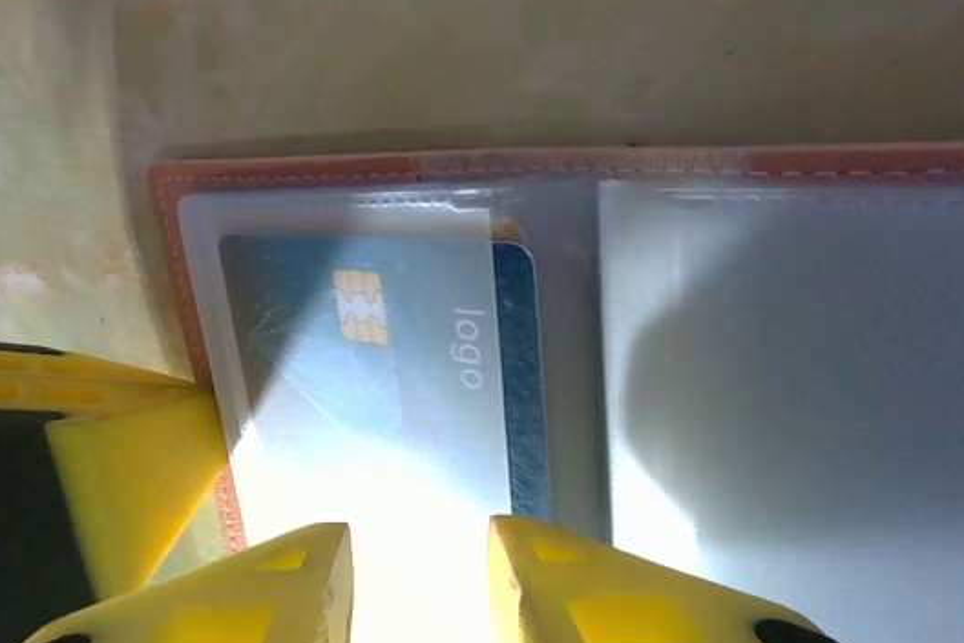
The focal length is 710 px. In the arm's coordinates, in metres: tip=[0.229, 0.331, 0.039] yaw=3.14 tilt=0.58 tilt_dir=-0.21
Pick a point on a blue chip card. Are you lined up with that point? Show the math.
Blue chip card: at (367, 366)
Where the gripper would land: (488, 477)
Gap right in the image ≈ -0.021 m
Gap up in the image ≈ 0.014 m
Image right, in the arm's axes = (cos(yaw), sin(yaw)) = (cos(3.14), sin(3.14)) = (-1.000, 0.002)
Image up, in the arm's axes = (-sin(yaw), cos(yaw)) = (-0.002, -1.000)
Move = gap right * image right + gap up * image up = -0.021 * (-1.000, 0.002) + 0.014 * (-0.002, -1.000) = (0.021, -0.014) m
New position = tip + move = (0.229, 0.331) + (0.021, -0.014) = (0.250, 0.317) m
Length of the move = sqrt(0.021^2 + (-0.014)^2) = 0.025 m
Lined up (within 0.02 m)? 0.025 >= 0.02, so no
